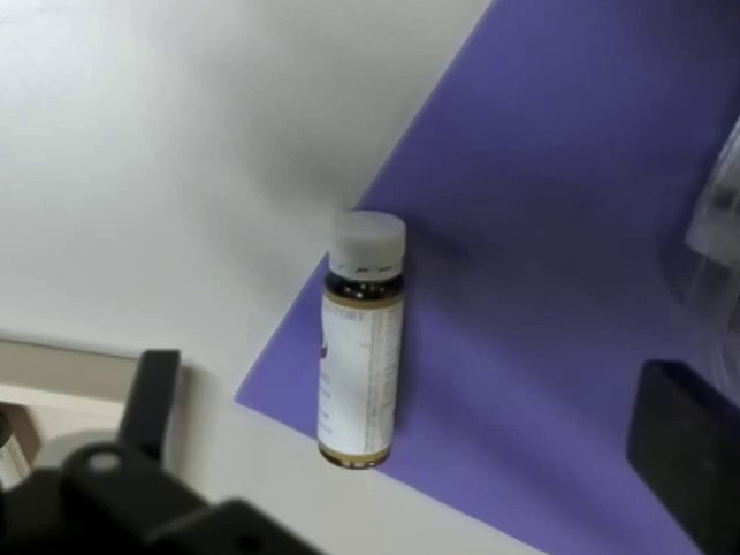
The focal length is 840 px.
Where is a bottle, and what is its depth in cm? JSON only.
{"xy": [359, 297], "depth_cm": 23.9}
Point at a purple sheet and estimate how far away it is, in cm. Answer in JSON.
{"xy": [549, 165], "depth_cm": 24.7}
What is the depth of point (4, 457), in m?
0.27
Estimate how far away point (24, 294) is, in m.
0.27
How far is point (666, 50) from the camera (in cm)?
23.2
